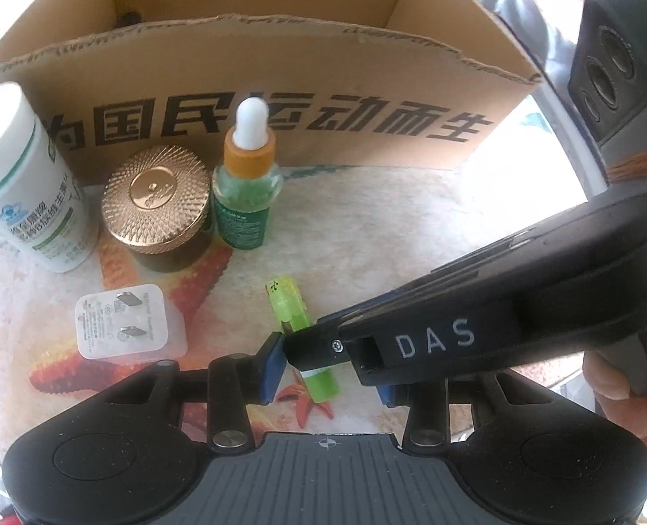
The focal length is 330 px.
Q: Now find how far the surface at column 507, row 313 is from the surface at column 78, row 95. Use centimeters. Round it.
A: 18
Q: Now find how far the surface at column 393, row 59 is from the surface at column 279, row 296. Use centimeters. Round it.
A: 13
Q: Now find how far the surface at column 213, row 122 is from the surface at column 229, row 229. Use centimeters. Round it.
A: 6
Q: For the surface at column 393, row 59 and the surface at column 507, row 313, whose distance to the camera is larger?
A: surface at column 393, row 59
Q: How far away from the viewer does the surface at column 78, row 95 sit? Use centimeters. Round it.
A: 11
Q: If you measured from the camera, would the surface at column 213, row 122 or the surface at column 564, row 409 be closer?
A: surface at column 564, row 409
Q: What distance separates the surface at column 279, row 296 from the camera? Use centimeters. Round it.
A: 15
